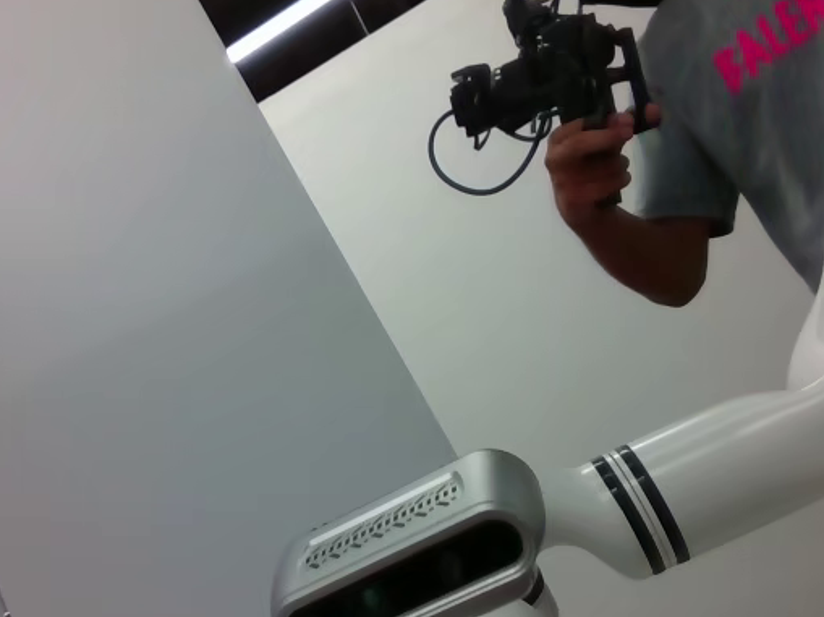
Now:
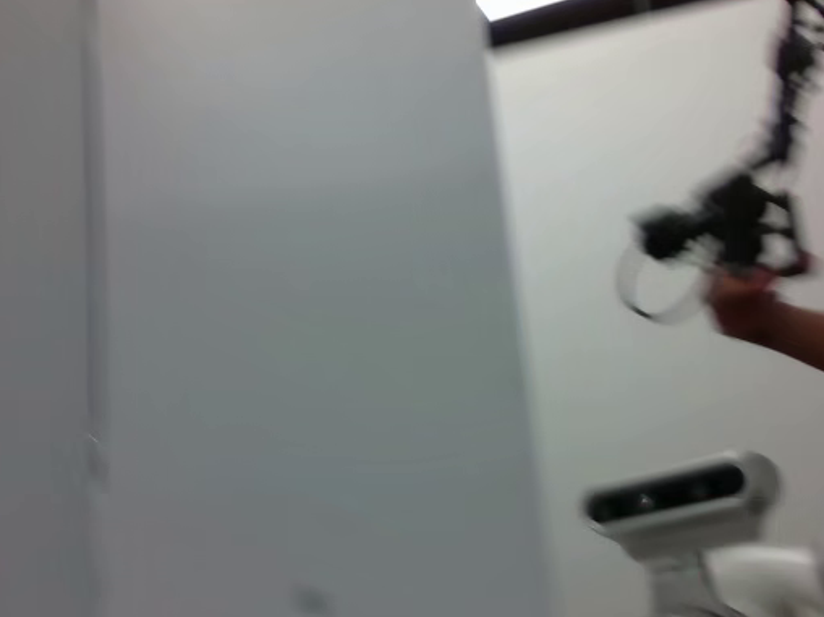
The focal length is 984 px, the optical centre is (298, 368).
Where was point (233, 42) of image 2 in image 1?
[28, 214]
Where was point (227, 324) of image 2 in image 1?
[131, 500]
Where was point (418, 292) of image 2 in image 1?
[312, 394]
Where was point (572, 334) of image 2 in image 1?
[438, 349]
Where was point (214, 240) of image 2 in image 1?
[84, 419]
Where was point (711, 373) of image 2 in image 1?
[575, 338]
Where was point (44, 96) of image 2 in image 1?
out of view
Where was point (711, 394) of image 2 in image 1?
[583, 357]
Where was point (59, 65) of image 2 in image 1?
out of view
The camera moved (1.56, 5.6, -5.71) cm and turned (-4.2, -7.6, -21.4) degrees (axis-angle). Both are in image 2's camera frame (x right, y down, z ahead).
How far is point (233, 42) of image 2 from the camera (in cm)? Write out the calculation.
Same point in image 1: (28, 214)
Lens distortion: small
Corrected for the turn = (28, 214) rotated by (4.2, 7.6, 21.4) degrees = (245, 81)
Parallax in y = 81 - 42 = 39 px
Pixels from centre = 81 - 368 = -287 px
Depth = (focal length * move down - pixels from centre * move ahead) / parallax = (984 * 5.6 - (-287) * (-5.71)) / 39 = (5510.4 - 1638.77) / 39 = 3871.63 / 39 = 99.3 cm
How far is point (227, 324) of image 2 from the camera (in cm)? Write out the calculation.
Same point in image 1: (131, 500)
Lens distortion: small
Corrected for the turn = (131, 500) rotated by (4.2, 7.6, 21.4) degrees = (238, 383)
Parallax in y = 383 - 324 = 59 px
Pixels from centre = 383 - 368 = 15 px
Depth = (focal length * move down - pixels from centre * move ahead) / parallax = (984 * 5.6 - 15 * (-5.71)) / 59 = (5510.4 - (-85.65)) / 59 = 5596.05 / 59 = 94.8 cm
